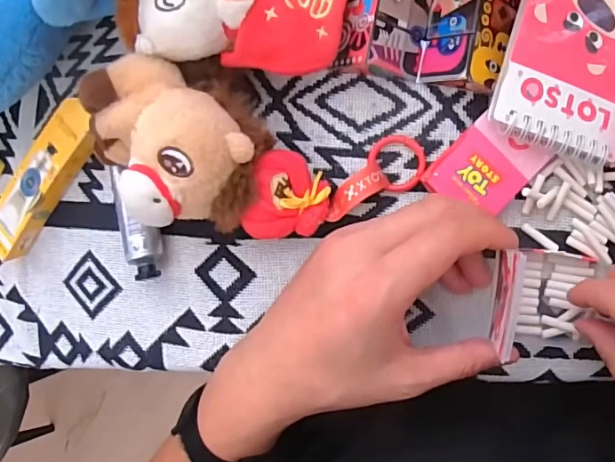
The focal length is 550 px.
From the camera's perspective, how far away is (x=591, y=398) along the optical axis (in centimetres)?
29.4

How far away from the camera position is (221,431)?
29.5cm

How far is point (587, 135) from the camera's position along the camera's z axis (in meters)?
0.27

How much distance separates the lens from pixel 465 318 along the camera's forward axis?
307mm

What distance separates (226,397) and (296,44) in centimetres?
19.6

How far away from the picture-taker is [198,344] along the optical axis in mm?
346

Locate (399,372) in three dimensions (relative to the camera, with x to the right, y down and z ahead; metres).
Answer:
(0.045, 0.069, 0.261)

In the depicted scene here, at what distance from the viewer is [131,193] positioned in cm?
27.7

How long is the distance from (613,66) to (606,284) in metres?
0.13

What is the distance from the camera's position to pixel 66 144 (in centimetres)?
33.2

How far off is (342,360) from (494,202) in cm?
12.4

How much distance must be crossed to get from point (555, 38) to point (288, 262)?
20.2 cm

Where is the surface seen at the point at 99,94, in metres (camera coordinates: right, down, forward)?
(-0.113, -0.074, 0.273)

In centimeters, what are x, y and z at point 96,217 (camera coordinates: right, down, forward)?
(-14.6, -1.3, 35.8)

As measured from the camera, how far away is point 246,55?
0.29 m

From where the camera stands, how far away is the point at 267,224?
0.30 meters
